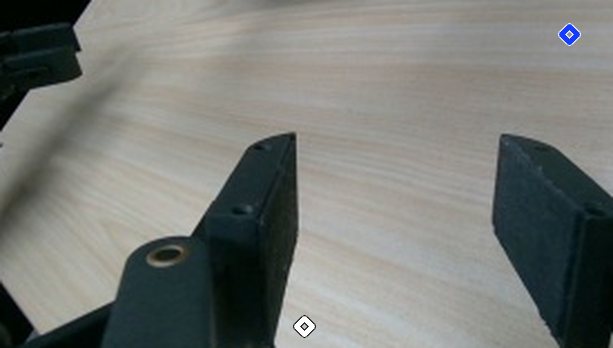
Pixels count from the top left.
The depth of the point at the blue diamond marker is 0.16 m.
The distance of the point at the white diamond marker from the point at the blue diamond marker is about 0.14 m.
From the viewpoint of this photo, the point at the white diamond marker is 0.18 m away.
